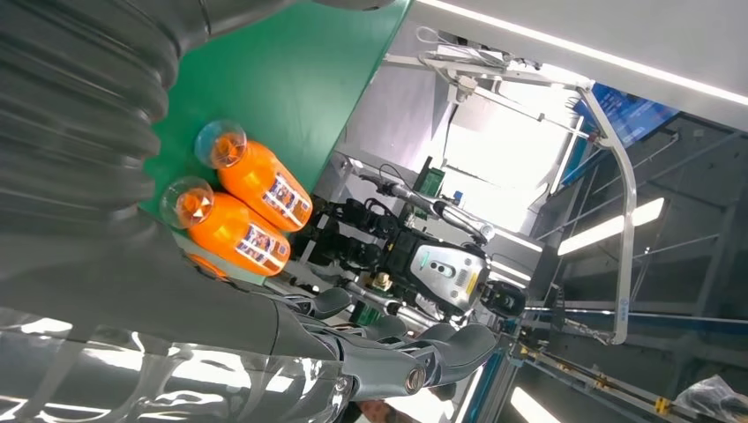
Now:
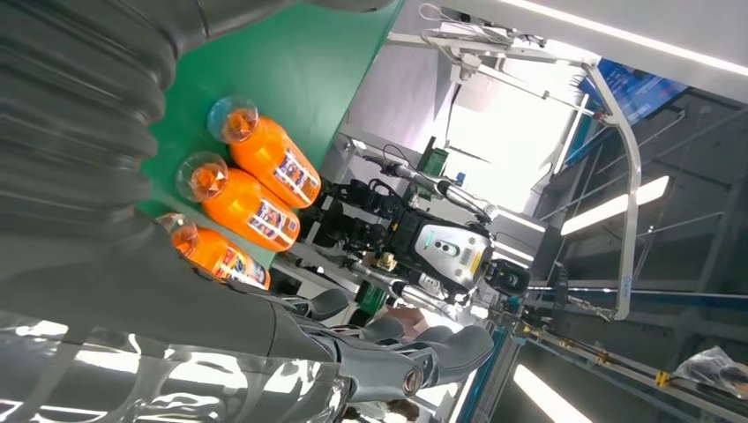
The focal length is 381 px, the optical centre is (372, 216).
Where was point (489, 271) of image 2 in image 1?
[485, 293]
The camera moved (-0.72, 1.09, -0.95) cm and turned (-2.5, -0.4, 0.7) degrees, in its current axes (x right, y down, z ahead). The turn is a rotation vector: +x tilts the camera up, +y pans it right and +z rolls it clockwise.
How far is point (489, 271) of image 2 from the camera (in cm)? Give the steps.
Match in image 1: (485, 293)
Lens distortion: small
Without the rotation = (485, 293) rotated by (2.5, 0.4, -0.7) degrees = (488, 275)
Shift in y = 275 - 271 = 4 px, too small to triangulate
Depth ≈ 165.4 cm
